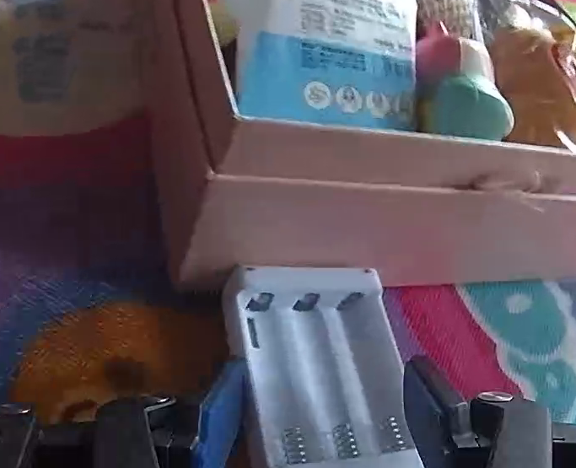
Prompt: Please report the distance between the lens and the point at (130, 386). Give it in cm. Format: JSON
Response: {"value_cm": 16.3}

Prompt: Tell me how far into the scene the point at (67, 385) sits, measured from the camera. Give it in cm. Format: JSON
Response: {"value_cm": 15.7}

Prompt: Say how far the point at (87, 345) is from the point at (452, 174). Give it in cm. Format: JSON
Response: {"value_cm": 11.3}

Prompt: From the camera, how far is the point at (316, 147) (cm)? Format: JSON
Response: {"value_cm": 15.3}

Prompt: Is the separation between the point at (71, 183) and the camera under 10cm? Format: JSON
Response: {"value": false}

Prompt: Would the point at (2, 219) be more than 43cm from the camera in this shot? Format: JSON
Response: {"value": false}

